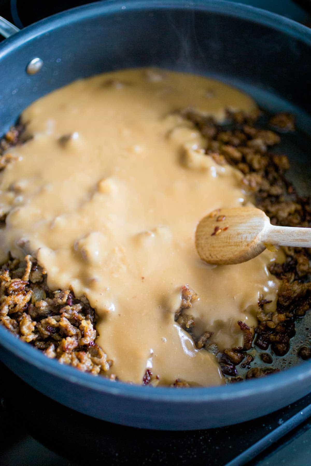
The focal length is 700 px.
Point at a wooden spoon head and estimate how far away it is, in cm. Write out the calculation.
Location: (231, 235)
Opposite edges: (196, 248), (269, 221)
Span in pixels = √((269 − 196)² + (248 − 221)²) = 78 px
Actual span ≈ 6.3 cm
Distance = focal length × actual span ÷ span in pixels = 700 × 6.3 ÷ 78 = 56.5 cm
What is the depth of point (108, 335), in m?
0.54
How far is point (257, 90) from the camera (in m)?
0.72
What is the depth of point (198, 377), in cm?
52.7
